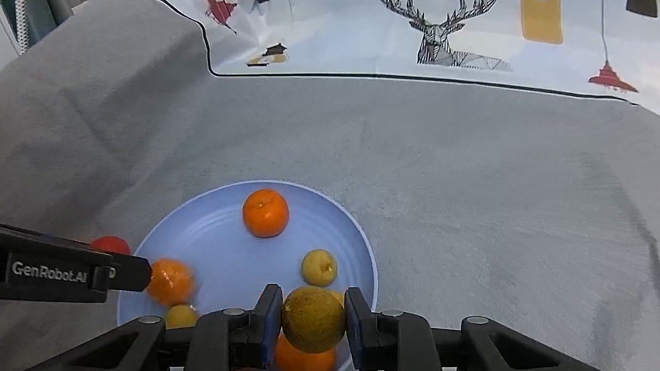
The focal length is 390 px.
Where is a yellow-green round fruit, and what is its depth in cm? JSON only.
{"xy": [313, 321], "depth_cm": 12.2}
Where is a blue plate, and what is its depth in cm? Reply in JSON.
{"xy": [204, 232], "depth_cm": 32.3}
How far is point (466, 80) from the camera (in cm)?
41.6
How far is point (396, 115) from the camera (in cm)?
39.6
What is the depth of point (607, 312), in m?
0.218
